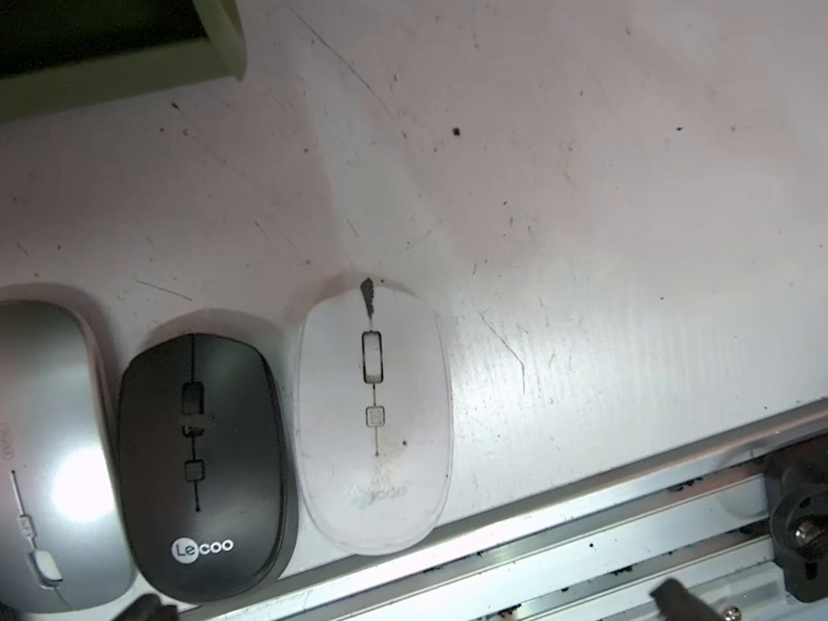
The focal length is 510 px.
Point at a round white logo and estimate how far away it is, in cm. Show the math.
Pixel: (185, 548)
Opposite edges: (171, 550), (228, 550)
Size in the image = 228 − 171 = 57 px
Physical size ≈ 1.9 cm
Depth = focal length × physical size ÷ size in the image = 510 × 1.9 ÷ 57 = 17.0 cm
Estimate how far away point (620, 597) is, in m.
0.23
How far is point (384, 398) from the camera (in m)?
0.18
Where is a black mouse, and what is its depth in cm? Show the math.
Pixel: (205, 475)
Opposite edges: (178, 338), (227, 597)
Size in the image = √((227 − 178)² + (597 − 338)²) = 264 px
Physical size ≈ 8.9 cm
Depth = focal length × physical size ÷ size in the image = 510 × 8.9 ÷ 264 = 17.2 cm
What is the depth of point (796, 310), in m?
0.22
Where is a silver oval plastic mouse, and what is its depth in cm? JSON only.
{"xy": [13, 369], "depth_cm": 17.1}
